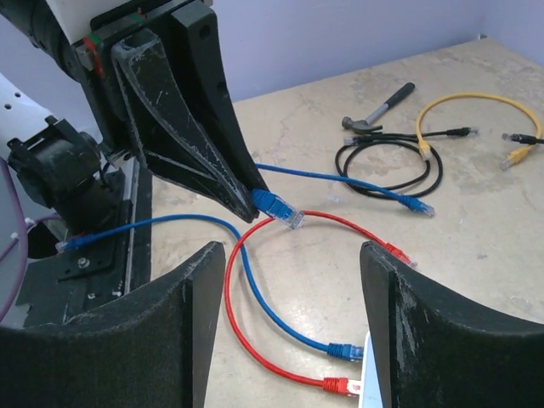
1. What's the camera's distance to the surface at (490,170)?
Options: 474 mm | 295 mm
474 mm
2. What's the camera's distance to the surface at (382,353)?
Options: 52 mm | 109 mm
109 mm
3. What's the camera's distance to the surface at (430,129)?
Options: 557 mm | 367 mm
557 mm
